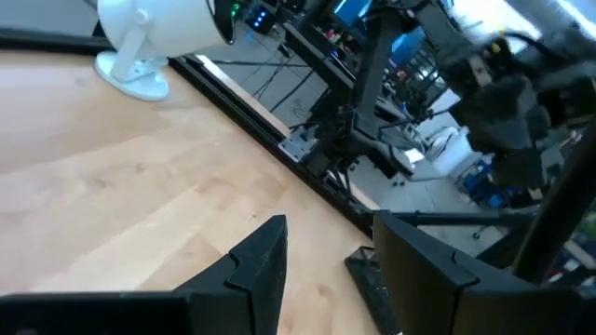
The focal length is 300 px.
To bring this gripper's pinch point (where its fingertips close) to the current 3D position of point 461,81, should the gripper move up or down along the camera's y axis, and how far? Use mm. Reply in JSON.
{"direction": "up", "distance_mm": 107}

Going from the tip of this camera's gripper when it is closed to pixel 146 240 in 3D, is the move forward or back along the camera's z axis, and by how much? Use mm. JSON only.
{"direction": "forward", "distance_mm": 169}

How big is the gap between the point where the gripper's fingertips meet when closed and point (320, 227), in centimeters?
39.8

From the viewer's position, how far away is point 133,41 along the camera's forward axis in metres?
0.38

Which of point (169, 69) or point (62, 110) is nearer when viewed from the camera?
point (62, 110)

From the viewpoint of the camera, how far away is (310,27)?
1.17 m

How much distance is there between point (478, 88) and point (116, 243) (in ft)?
1.17

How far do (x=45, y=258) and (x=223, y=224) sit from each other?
0.557ft

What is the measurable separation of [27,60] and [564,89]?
0.57 m

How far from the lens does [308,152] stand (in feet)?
2.05

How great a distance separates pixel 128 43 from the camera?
387 millimetres

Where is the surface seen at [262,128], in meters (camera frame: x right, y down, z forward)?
(-0.076, -0.083, 0.598)

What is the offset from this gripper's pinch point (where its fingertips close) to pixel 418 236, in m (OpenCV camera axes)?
(0.023, -0.001, -0.027)

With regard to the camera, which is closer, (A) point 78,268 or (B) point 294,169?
(A) point 78,268

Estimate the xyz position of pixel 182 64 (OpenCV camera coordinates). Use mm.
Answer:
(-228, -204, 579)

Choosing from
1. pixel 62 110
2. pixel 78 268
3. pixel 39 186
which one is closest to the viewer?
pixel 78 268

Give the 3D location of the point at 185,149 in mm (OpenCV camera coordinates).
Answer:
(-159, -30, 418)

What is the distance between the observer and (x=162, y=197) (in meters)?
0.33

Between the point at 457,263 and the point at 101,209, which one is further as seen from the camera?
the point at 101,209

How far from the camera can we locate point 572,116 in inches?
11.16

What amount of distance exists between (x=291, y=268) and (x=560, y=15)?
14.946 feet

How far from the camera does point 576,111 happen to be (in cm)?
27.9

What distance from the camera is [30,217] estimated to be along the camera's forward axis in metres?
0.23

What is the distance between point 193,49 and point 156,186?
20.5cm

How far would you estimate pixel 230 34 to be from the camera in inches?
16.96

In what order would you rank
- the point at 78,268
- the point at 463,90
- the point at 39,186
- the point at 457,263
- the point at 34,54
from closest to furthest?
the point at 457,263 < the point at 78,268 < the point at 39,186 < the point at 463,90 < the point at 34,54

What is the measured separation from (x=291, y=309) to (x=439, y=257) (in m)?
0.30
